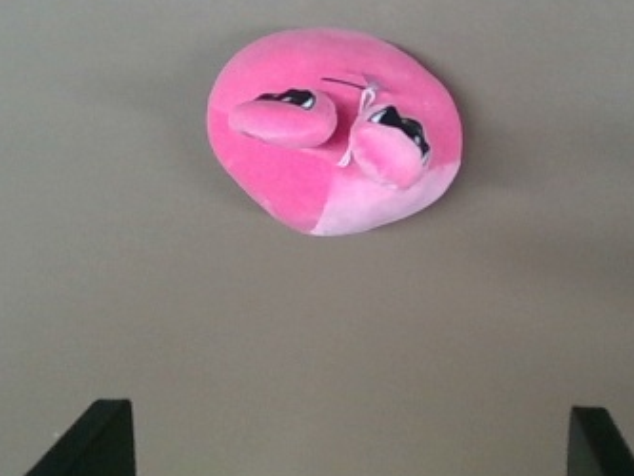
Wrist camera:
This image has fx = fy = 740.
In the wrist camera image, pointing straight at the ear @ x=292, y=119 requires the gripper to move up.
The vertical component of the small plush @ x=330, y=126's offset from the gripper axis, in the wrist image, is 66 mm up.
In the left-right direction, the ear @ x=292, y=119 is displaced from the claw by 50 mm left.
